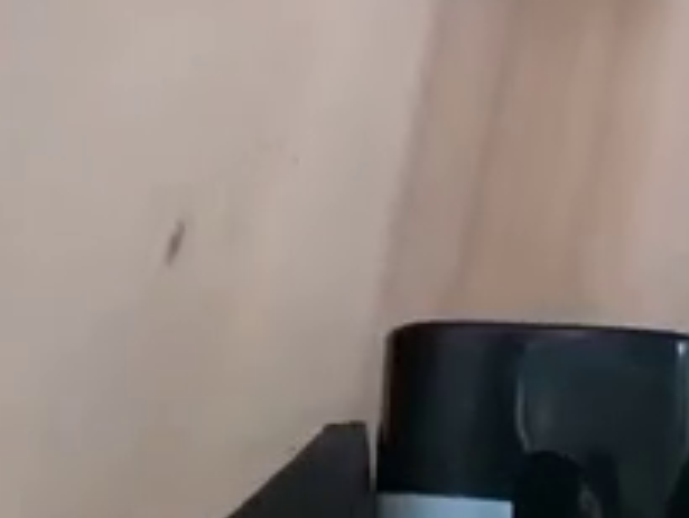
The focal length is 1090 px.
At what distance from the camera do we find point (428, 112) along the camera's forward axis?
14.3 centimetres

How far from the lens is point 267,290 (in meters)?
0.140

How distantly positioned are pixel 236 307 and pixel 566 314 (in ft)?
0.135

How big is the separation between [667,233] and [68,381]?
7.7cm

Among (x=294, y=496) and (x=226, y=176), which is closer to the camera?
(x=294, y=496)

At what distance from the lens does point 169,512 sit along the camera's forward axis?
0.134 m

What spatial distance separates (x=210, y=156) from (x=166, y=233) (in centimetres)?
1.2

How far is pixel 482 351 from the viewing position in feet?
0.318

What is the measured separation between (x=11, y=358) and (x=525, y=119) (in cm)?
7.2

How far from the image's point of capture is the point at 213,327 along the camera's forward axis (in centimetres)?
14.0

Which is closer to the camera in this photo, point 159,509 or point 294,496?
point 294,496

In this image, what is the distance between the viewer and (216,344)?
0.139 metres

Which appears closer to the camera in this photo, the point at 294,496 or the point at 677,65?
the point at 294,496

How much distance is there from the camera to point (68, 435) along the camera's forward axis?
13.9 cm

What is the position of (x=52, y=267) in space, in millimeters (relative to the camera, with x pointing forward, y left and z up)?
(146, 37, -1)

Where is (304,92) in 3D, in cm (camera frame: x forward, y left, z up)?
(14.7, 0.5, 2.2)

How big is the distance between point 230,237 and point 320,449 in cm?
5.0

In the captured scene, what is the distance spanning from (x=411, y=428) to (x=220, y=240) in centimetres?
5.3

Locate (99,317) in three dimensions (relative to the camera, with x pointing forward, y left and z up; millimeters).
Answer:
(143, 31, -8)

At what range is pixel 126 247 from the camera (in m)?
0.145

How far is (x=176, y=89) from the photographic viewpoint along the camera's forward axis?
150mm
